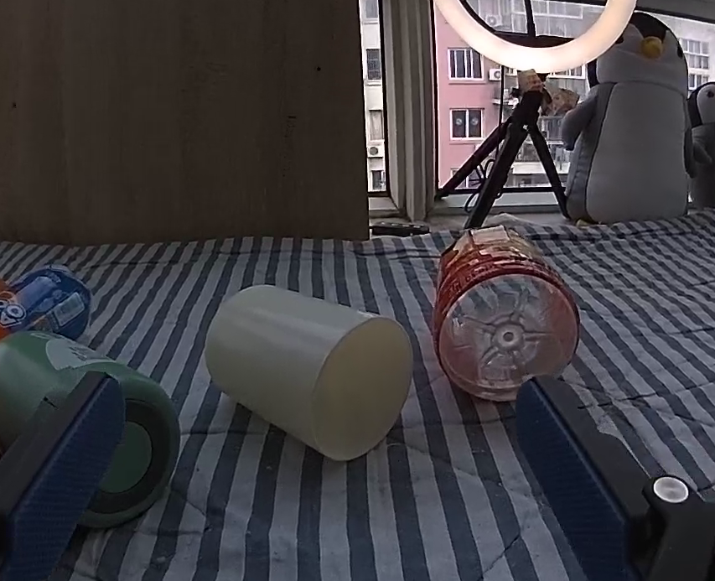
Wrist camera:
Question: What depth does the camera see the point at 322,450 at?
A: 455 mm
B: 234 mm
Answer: B: 234 mm

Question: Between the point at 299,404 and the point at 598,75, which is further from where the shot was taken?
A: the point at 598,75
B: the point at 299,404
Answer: A: the point at 598,75

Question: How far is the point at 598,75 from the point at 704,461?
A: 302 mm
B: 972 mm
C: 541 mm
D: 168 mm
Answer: C: 541 mm

